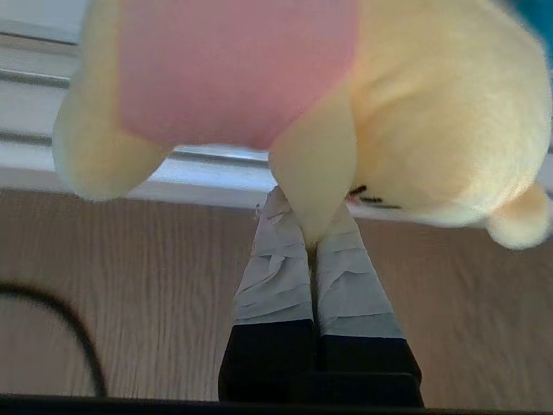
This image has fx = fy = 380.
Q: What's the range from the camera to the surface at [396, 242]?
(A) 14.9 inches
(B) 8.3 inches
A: (A) 14.9 inches
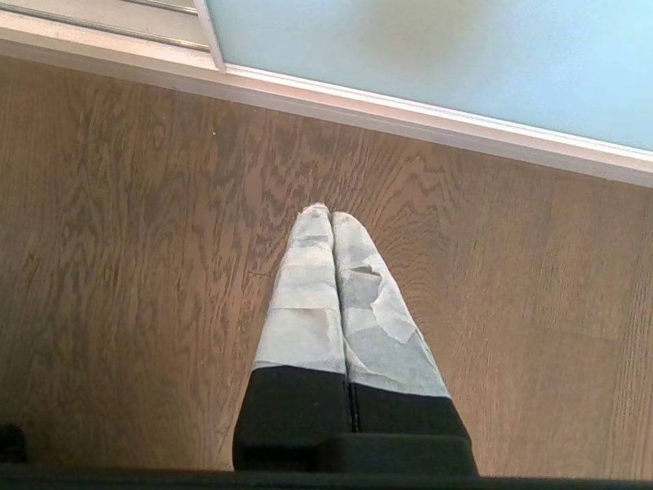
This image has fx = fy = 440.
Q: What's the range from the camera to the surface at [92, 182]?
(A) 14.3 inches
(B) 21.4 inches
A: (B) 21.4 inches
